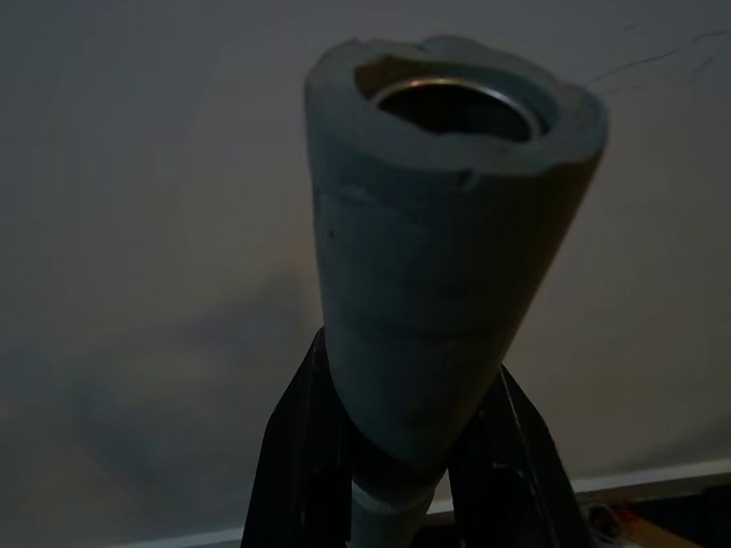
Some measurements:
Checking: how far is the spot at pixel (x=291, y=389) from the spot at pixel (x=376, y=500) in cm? Just about 3.0 centimeters.
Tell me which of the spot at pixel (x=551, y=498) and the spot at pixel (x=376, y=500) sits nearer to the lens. The spot at pixel (x=551, y=498) is closer to the camera.
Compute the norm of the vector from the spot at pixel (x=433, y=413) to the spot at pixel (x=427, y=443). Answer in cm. Straight line: 0.8 centimeters.
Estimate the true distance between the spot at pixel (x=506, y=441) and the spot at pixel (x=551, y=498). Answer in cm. The distance is about 0.9 centimeters.
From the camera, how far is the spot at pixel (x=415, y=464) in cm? Close to 7.4 centimeters.
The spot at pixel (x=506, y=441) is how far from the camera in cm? I'd say 6.6 centimeters.
